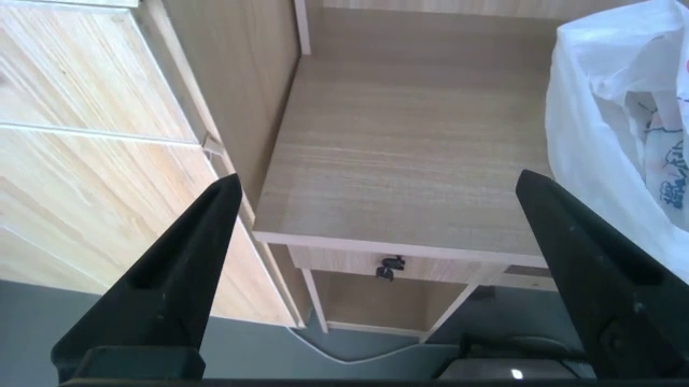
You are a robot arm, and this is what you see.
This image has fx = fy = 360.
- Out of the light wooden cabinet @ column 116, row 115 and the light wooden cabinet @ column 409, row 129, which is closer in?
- Between the light wooden cabinet @ column 116, row 115 and the light wooden cabinet @ column 409, row 129, the lens is nearest to the light wooden cabinet @ column 116, row 115.
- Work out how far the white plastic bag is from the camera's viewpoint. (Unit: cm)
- Relative to the camera, the white plastic bag sits at a depth of 49.3 centimetres.
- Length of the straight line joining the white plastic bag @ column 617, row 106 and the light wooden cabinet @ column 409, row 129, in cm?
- The light wooden cabinet @ column 409, row 129 lies at a distance from the white plastic bag @ column 617, row 106 of about 29.6 centimetres.
